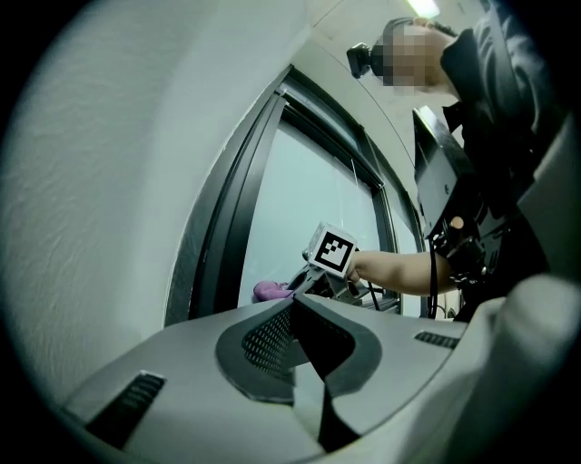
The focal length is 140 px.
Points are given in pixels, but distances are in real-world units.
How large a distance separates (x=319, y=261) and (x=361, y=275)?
10.6cm

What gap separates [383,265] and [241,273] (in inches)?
10.02

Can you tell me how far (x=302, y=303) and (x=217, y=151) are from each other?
1.000 ft

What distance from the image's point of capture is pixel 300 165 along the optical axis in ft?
1.65

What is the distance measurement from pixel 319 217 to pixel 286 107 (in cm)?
48.2

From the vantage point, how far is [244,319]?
2.77 inches

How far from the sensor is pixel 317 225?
46.4cm

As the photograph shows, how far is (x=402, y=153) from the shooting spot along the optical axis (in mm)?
1342

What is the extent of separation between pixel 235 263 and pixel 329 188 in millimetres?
503

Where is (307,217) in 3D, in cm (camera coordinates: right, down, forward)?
(5.2, -4.7, 44.6)

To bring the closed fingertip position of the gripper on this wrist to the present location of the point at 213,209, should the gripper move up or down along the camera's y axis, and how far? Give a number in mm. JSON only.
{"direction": "up", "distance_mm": 90}

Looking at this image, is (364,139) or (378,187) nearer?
(378,187)

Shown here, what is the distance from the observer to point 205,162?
0.726 feet

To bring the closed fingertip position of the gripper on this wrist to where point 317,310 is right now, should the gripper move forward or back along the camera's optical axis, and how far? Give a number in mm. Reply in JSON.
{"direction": "back", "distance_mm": 29}

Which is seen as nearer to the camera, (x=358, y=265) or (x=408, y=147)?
(x=358, y=265)

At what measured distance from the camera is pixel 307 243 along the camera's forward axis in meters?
0.42

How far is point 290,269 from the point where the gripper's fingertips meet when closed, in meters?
0.25

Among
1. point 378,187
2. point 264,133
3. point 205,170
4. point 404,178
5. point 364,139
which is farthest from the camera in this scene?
point 404,178

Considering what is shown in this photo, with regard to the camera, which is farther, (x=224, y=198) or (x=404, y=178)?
(x=404, y=178)

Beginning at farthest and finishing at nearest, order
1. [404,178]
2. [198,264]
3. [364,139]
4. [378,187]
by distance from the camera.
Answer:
1. [404,178]
2. [364,139]
3. [378,187]
4. [198,264]

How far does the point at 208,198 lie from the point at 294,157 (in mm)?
408

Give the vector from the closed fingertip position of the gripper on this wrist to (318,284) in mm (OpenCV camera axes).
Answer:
(38, 36, 115)

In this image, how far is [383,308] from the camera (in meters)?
0.53

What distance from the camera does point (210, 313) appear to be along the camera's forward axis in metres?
0.17

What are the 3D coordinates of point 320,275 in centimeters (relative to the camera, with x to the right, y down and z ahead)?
(4.7, 7.1, 21.8)

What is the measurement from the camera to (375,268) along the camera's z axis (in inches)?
9.01

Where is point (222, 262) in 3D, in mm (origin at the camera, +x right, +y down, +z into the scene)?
(-109, 48, 202)
